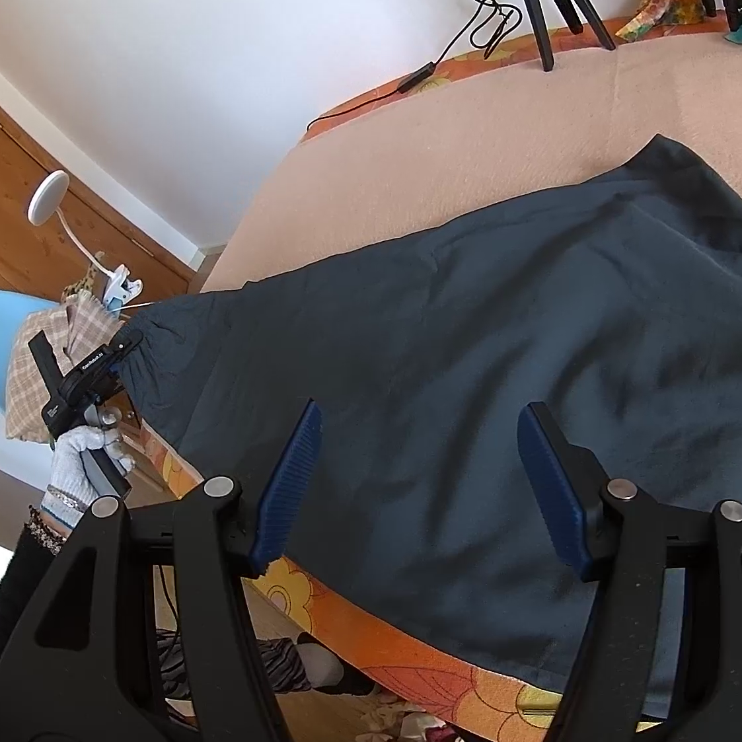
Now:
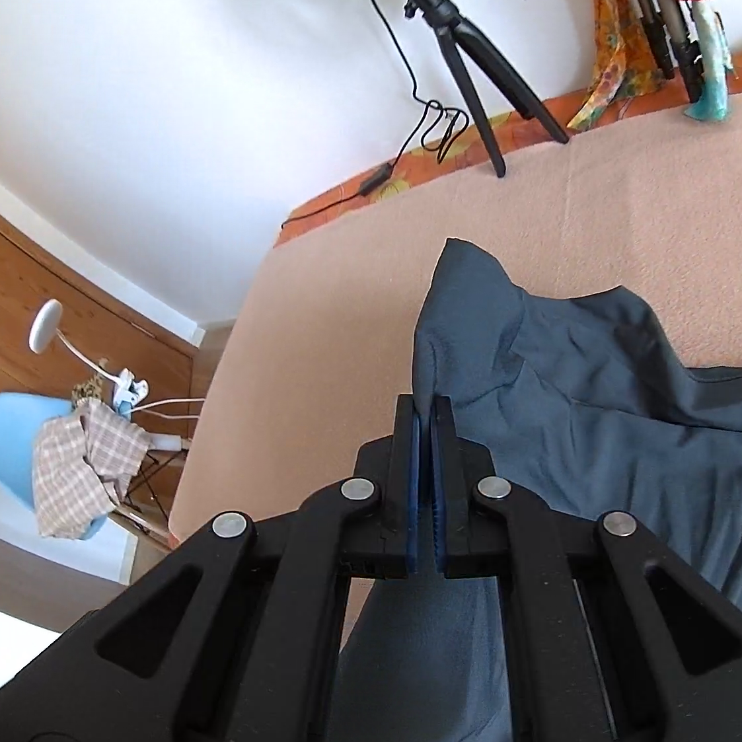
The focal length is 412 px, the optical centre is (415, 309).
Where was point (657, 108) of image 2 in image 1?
[700, 31]
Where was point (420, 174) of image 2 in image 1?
[463, 71]
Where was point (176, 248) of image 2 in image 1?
[190, 156]
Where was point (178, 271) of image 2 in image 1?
[188, 184]
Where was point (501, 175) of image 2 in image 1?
[548, 69]
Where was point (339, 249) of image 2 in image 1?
[372, 133]
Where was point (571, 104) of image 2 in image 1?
[619, 22]
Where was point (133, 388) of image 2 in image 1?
[126, 285]
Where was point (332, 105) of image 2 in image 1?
[382, 2]
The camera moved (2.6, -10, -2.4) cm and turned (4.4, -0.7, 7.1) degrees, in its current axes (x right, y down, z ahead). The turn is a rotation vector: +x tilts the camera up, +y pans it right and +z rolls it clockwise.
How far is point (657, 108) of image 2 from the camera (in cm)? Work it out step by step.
In image 1: (700, 31)
Lens distortion: too large to triangulate
Depth: about 31.0 cm
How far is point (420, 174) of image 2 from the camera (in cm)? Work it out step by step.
In image 1: (463, 71)
Lens distortion: too large to triangulate
Depth: about 50.1 cm
